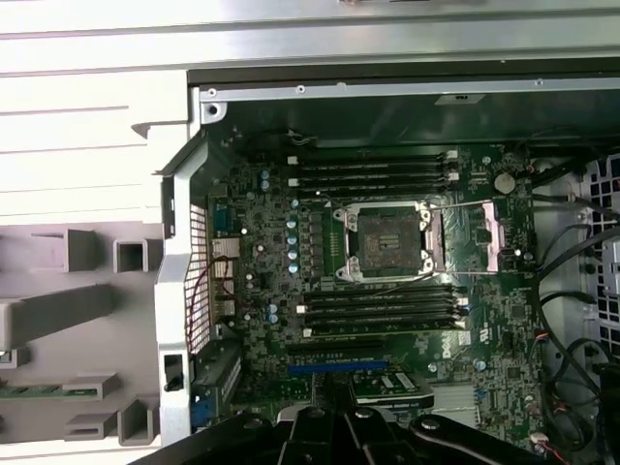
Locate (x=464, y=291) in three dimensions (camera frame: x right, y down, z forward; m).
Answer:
(0.143, 0.049, 0.350)

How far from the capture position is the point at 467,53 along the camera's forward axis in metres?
0.386

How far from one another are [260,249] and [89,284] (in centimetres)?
17.3

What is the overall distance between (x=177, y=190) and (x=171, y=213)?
14mm

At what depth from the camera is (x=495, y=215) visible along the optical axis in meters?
0.312

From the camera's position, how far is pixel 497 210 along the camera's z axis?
1.210 ft

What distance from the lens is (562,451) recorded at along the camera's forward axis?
346 millimetres

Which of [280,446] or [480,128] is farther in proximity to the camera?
[480,128]

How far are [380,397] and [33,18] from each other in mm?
484

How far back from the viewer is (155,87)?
213mm

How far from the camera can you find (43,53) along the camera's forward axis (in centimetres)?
38.1

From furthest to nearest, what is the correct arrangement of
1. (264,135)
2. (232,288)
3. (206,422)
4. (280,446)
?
1. (232,288)
2. (264,135)
3. (206,422)
4. (280,446)

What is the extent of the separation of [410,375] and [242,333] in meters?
0.156

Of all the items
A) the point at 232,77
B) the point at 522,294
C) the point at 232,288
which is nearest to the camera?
the point at 232,77

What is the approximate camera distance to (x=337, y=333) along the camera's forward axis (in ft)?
1.176

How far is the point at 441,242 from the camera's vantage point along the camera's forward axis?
35.9 centimetres

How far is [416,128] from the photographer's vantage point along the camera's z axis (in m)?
0.313

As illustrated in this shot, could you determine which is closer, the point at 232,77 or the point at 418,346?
the point at 232,77

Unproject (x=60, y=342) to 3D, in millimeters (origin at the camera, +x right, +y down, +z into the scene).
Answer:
(-241, 102, 368)

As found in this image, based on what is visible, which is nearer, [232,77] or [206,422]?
[232,77]

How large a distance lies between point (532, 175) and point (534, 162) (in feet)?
0.053

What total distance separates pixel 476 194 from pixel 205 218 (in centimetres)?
25.3

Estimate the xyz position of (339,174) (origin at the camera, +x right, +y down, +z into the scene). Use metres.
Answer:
(0.029, -0.059, 0.363)
